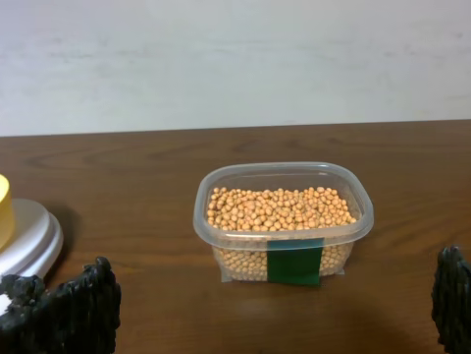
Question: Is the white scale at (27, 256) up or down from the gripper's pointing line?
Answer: down

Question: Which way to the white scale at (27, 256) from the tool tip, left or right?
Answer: left

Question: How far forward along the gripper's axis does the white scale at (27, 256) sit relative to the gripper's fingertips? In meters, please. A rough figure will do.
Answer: 0.15 m

